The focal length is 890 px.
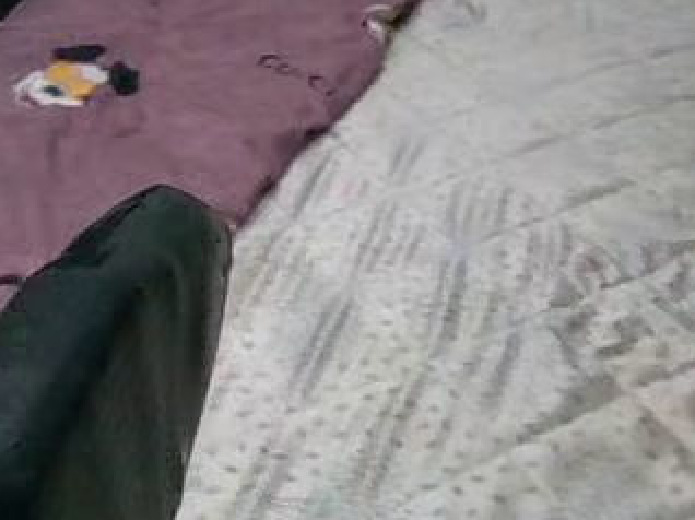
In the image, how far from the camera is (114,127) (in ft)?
2.661

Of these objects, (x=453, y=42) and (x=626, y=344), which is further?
(x=453, y=42)

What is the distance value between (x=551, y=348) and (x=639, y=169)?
0.248 metres

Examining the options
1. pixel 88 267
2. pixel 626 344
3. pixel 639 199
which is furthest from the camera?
pixel 639 199

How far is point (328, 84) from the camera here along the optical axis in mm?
867

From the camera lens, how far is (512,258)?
2.216 feet

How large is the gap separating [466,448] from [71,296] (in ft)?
1.585

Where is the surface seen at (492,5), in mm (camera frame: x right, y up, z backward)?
(176, 309, -1051)

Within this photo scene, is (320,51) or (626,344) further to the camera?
(320,51)

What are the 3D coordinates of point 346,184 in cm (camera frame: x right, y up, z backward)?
(0.0, 6.4, -76.3)

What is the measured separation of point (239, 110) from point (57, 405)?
2.545 feet

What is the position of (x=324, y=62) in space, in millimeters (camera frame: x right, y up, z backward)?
(-22, 200, -895)

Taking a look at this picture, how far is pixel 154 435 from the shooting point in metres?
0.082

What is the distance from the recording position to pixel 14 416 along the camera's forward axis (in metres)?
0.064

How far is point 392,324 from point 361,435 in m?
0.101

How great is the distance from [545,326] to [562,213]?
0.456 feet

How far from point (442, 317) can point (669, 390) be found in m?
0.161

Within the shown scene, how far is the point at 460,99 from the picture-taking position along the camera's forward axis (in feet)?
2.861

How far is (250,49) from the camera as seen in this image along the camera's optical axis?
918mm

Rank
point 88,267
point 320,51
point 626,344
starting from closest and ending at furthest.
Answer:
point 88,267 < point 626,344 < point 320,51

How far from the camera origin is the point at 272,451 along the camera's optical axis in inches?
21.43

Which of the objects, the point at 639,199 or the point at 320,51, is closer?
the point at 639,199

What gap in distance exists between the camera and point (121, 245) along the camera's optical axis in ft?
0.275
